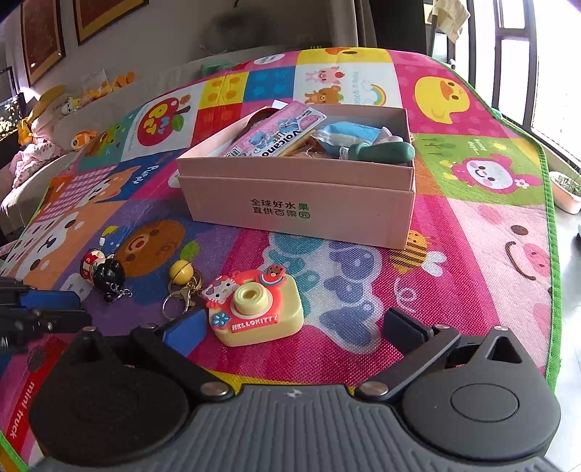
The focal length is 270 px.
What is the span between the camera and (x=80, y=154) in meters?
0.559

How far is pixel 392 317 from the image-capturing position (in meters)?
0.118

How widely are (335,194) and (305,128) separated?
0.098m

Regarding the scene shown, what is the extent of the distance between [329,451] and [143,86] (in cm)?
159.5

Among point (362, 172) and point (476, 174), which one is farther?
point (476, 174)

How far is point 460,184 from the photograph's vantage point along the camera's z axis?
0.271 metres

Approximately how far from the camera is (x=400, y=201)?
0.562 ft

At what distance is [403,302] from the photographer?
162 mm

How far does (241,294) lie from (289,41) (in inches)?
53.01

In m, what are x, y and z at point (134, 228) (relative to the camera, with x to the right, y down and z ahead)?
(-0.182, -0.019, 0.265)

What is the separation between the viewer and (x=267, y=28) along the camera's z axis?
995mm

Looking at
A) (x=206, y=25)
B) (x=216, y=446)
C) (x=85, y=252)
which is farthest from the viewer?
(x=206, y=25)

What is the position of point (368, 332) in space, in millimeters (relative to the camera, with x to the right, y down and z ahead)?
(43, 51, 149)

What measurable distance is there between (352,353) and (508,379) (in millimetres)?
99

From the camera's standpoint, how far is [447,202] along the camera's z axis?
245 millimetres

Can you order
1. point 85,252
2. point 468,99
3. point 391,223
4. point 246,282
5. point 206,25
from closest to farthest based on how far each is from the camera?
point 246,282 < point 391,223 < point 85,252 < point 468,99 < point 206,25

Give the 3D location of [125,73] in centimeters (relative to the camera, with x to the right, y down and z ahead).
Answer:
(-107.0, -108.0, 118.9)

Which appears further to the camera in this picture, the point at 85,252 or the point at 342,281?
the point at 85,252

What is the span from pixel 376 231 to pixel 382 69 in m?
0.424

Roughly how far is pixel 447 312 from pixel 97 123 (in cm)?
188.9

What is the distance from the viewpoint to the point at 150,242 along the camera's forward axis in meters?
0.241

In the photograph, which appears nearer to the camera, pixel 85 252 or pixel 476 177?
pixel 85 252

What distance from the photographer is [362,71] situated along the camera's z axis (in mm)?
436
